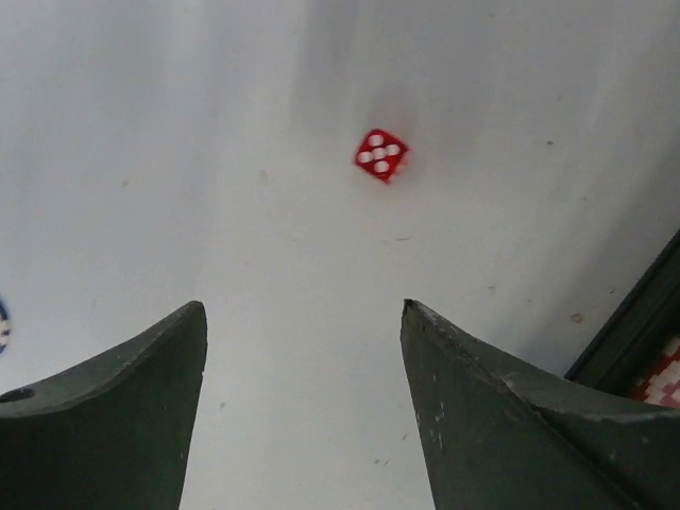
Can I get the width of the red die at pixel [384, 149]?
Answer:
1.9 cm
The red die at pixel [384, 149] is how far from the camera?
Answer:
18.9 cm
